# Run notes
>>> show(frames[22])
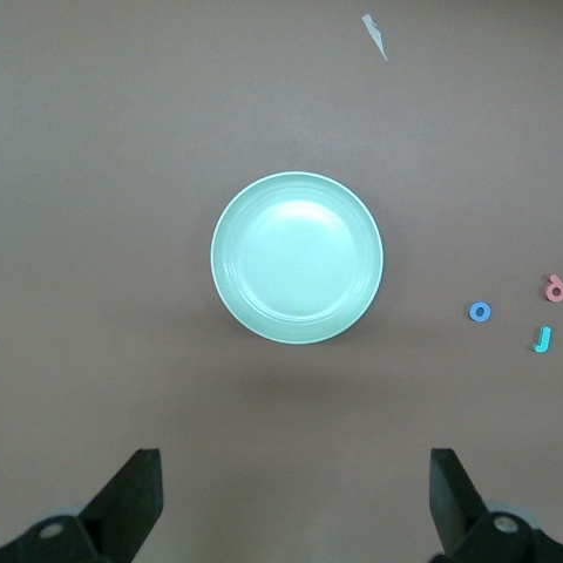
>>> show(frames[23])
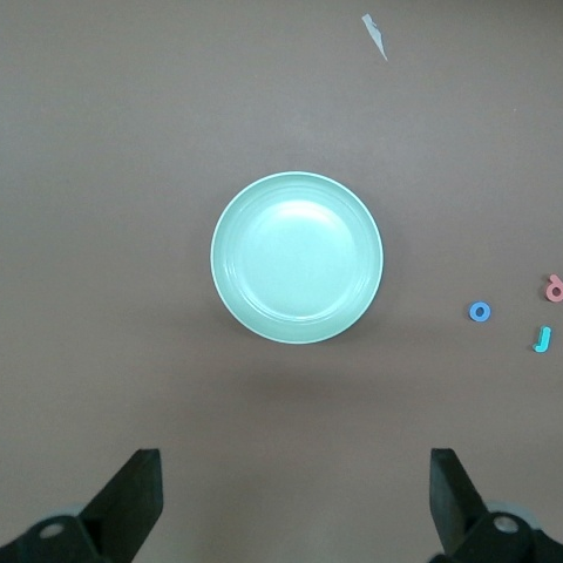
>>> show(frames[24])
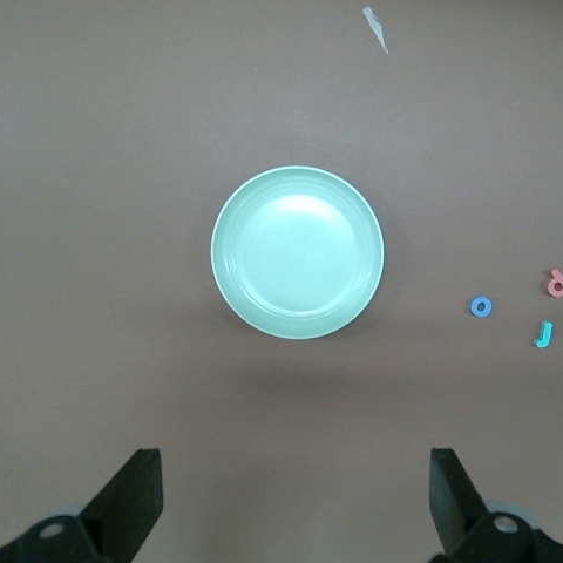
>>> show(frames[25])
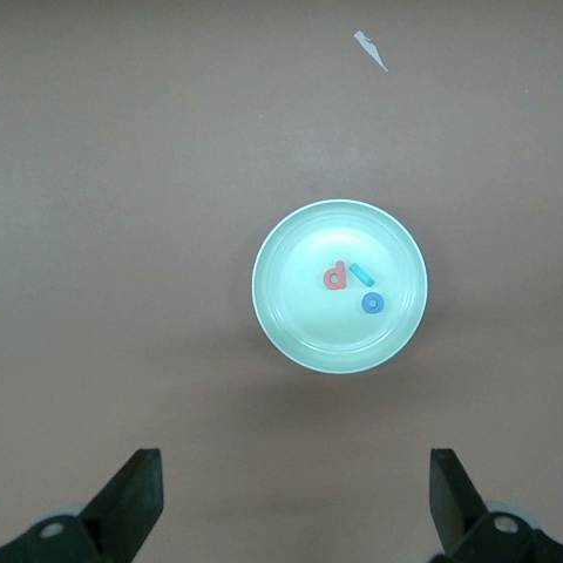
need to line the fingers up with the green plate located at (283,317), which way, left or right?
left

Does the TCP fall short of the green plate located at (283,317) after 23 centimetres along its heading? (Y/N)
Y

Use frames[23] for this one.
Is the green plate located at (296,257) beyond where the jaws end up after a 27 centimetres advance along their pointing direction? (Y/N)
Y

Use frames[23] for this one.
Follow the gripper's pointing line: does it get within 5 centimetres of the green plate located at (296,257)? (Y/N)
N

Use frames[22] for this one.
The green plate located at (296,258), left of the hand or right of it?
left

